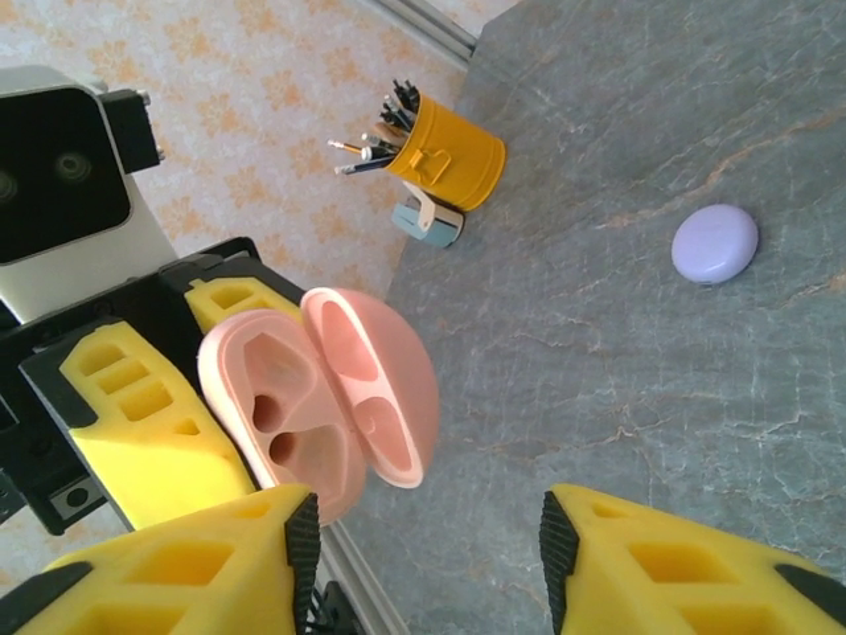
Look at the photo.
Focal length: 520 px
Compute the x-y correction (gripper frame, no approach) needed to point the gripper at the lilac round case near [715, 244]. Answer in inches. It's 6.7 inches to the right and 0.9 inches down in the gripper's frame.
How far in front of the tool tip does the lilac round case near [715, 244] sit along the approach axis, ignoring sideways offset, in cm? 22.1 centimeters more.
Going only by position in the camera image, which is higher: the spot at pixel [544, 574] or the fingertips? The fingertips are higher in the camera image.
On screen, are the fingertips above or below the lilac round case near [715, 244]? In the camera image, the fingertips are below the lilac round case near [715, 244].
